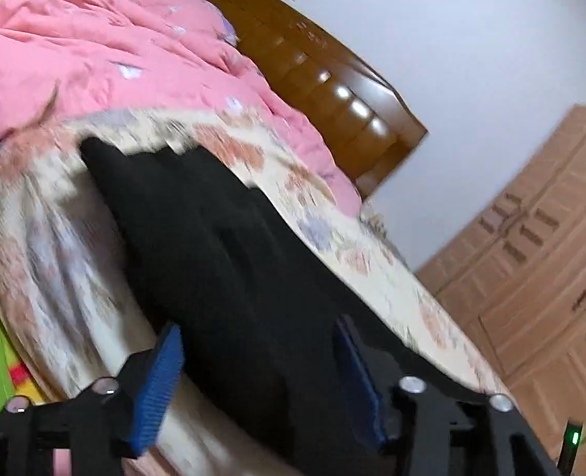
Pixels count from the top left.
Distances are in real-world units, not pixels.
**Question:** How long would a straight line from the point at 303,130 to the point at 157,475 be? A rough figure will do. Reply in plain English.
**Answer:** It comes to 1.5 m.

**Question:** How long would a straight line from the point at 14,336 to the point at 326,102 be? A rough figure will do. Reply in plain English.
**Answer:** It comes to 1.8 m.

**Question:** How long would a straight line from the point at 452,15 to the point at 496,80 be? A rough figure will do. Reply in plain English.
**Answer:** It comes to 0.5 m.

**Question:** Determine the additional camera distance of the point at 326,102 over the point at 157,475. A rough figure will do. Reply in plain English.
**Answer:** The point at 326,102 sits 1.6 m further back.

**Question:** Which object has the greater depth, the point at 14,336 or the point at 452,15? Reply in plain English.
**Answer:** The point at 452,15 is deeper.

